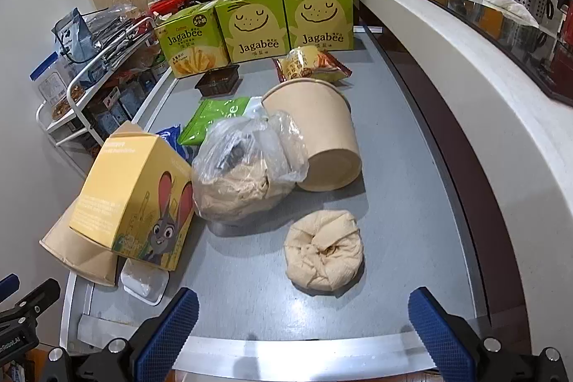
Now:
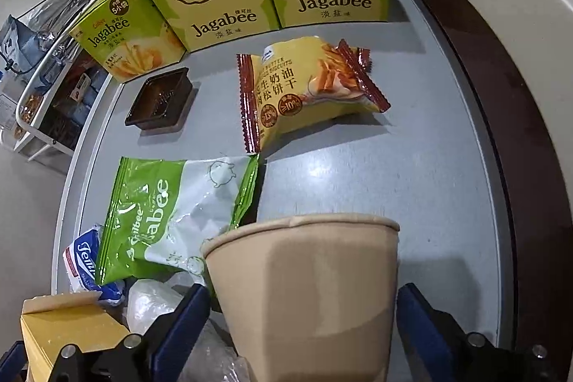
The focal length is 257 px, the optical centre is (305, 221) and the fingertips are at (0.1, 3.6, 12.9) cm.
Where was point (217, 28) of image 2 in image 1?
[254, 49]
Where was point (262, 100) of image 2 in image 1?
[291, 72]
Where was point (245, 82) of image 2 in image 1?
[279, 67]
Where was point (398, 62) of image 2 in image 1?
[358, 66]
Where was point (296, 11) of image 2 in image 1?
[301, 43]
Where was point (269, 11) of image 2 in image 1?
[286, 41]
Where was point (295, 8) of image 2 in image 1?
[301, 41]
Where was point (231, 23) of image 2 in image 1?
[263, 47]
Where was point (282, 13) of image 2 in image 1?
[293, 44]
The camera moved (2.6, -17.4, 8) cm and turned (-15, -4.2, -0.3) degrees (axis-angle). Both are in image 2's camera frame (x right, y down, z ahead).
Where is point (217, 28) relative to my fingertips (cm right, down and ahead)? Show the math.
Match in image 1: (254, 49)
Lens distortion: too large to triangulate
Estimated depth ≈ 18.3 cm
Right of the camera ≈ -8.4 cm
Down from the camera ≈ -18.5 cm
From the fingertips = (right, down, depth) − fingertips = (-8.4, -18.5, 18.3) − (0.1, 3.6, 12.9) = (-8.5, -22.1, 5.4) cm
Would closing now pinch that exact spot? no
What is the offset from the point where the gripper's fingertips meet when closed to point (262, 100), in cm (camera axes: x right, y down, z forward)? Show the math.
Match in image 1: (291, 72)
Lens distortion: too large to triangulate
Estimated depth ≈ 13.8 cm
Right of the camera ≈ -2.5 cm
Down from the camera ≈ -7.1 cm
From the fingertips = (right, down, depth) − fingertips = (-2.5, -7.1, 13.8) − (0.1, 3.6, 12.9) = (-2.6, -10.7, 0.9) cm
Would closing now pinch that exact spot? no
